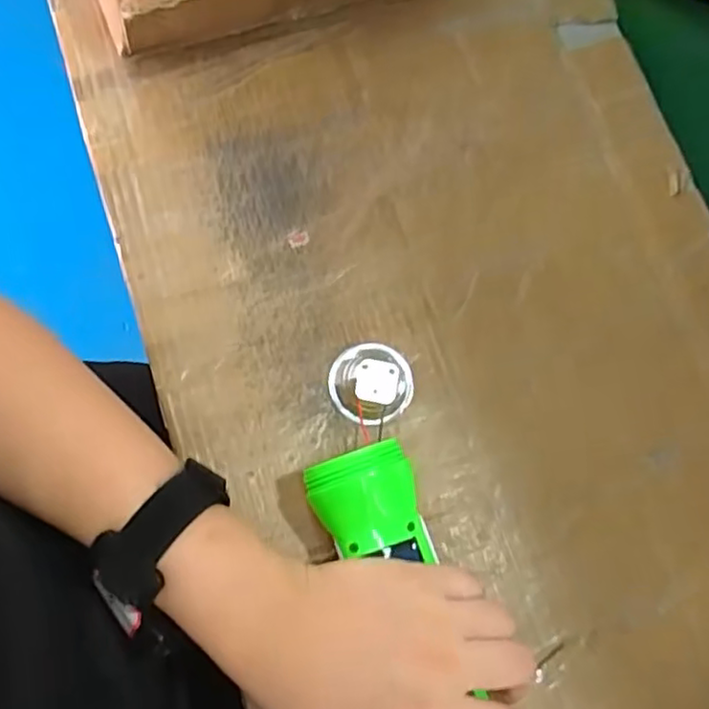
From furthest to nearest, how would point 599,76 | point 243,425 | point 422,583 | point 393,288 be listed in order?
point 599,76, point 393,288, point 243,425, point 422,583

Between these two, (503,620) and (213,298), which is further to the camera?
(213,298)

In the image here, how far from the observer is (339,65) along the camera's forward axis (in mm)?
425

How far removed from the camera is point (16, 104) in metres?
1.53

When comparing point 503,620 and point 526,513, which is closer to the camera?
point 503,620

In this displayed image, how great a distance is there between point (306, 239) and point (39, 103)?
1441 mm

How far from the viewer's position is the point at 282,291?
37.7 centimetres

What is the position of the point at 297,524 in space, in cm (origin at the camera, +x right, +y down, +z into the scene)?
(-3.1, 8.9, 34.2)

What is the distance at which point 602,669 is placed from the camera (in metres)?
0.34

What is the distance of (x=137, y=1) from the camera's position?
13.48 inches

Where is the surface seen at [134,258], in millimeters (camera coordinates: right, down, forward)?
(-122, -52, 366)

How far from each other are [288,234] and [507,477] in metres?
0.18

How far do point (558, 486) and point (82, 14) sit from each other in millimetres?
400

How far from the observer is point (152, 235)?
1.222 feet

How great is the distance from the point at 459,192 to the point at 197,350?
180mm

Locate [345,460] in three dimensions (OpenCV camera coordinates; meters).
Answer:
(-0.005, 0.049, 0.305)

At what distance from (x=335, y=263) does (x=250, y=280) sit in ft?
0.16

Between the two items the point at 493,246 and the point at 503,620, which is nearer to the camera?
the point at 503,620

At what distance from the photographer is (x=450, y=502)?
35.4cm

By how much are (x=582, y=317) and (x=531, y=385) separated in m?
0.05

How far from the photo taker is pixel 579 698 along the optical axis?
335 millimetres

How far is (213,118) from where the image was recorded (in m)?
0.41

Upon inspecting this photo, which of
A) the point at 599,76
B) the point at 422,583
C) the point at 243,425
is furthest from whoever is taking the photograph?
the point at 599,76
